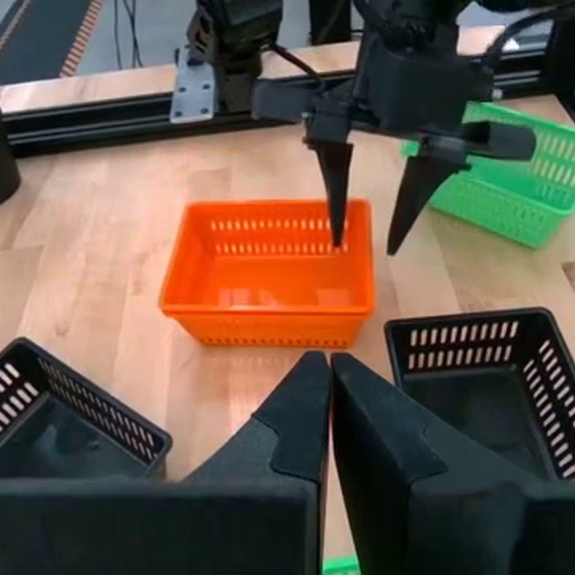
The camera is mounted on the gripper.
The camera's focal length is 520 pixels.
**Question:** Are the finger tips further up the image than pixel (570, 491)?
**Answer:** Yes.

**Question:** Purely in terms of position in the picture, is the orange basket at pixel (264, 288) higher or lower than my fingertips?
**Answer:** In the picture, the orange basket at pixel (264, 288) appears higher than the fingertips.

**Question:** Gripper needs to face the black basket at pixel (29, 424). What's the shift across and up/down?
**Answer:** Move the gripper 201 millimetres left and 171 millimetres down.

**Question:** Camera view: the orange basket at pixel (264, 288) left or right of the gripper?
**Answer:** My answer: left.

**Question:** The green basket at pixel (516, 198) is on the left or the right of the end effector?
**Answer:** Right, judging by the image.

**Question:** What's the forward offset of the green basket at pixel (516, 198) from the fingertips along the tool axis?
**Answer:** Estimated 330 millimetres.

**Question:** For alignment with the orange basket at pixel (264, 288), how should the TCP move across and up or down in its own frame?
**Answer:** The in-plane displacement from the gripper axis to the orange basket at pixel (264, 288) amounts to 26 millimetres left and 95 millimetres down.

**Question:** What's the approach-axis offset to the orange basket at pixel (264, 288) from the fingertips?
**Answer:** That'd be 326 millimetres.

